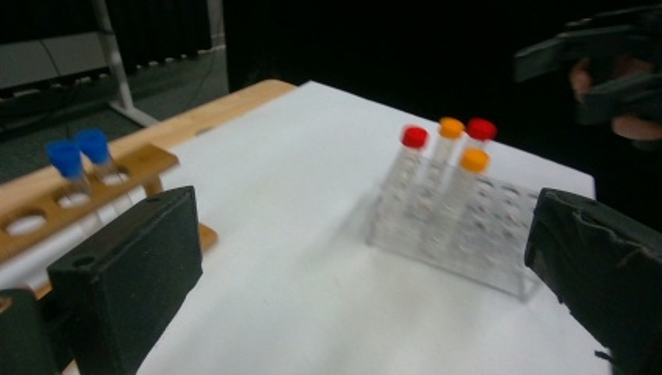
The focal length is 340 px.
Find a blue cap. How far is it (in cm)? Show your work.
Pixel: (63, 152)
Endpoints: (60, 141), (69, 178)
Size in pixels = √((69 - 60)² + (178 - 141)²) = 38 px
Physical size ≈ 2.3 cm
Depth = focal length × physical size / size in pixels = 340 × 2.3 / 38 = 20.6 cm
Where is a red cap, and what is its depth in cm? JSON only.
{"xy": [481, 128], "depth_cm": 29.1}
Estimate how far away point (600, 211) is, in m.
0.072
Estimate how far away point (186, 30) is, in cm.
225.7
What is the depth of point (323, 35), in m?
1.286
